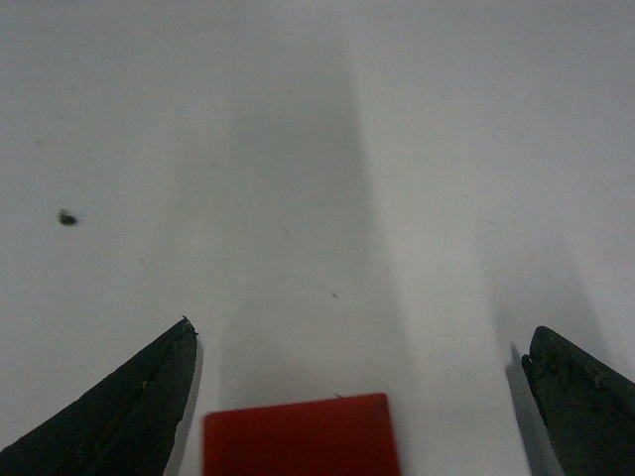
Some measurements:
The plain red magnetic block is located 1 in from the end effector's fingertips.
